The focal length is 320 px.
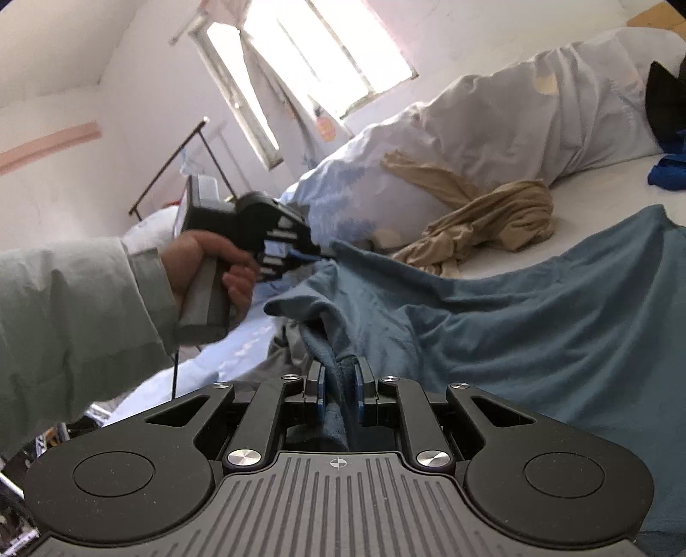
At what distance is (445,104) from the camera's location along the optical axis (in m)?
0.633

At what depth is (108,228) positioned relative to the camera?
1.756 meters

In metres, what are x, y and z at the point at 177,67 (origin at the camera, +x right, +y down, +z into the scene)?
(-0.957, -1.316, 1.423)

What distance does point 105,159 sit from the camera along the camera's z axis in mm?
1798

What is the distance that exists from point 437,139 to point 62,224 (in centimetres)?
214.3

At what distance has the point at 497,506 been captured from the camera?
0.040 metres

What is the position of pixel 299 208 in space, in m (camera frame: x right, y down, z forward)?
(-0.103, -0.213, 0.844)

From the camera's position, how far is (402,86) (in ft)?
3.796

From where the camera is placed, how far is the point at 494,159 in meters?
0.596

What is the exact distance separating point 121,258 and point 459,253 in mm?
463

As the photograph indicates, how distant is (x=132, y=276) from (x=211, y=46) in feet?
6.094

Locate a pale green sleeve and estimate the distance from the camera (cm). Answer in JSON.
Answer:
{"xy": [73, 326], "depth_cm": 15.8}

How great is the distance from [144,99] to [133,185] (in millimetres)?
647

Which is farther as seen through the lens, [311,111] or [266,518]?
[311,111]

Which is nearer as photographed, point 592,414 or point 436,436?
point 436,436

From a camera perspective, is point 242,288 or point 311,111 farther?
point 311,111

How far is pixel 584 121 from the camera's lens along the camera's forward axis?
487 mm

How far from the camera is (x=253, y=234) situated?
296 millimetres
